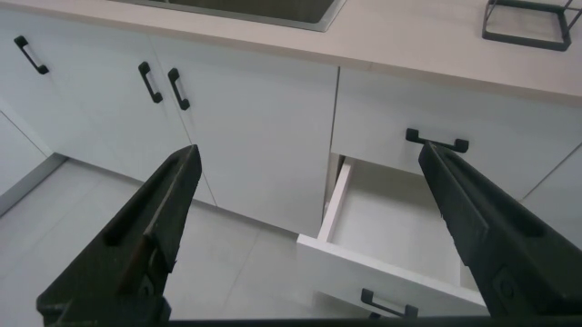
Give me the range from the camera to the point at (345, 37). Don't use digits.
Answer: fifty centimetres
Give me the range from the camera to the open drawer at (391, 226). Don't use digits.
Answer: seventy-two centimetres
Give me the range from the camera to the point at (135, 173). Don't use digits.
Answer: one hundred eight centimetres
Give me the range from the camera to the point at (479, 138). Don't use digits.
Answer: forty-nine centimetres
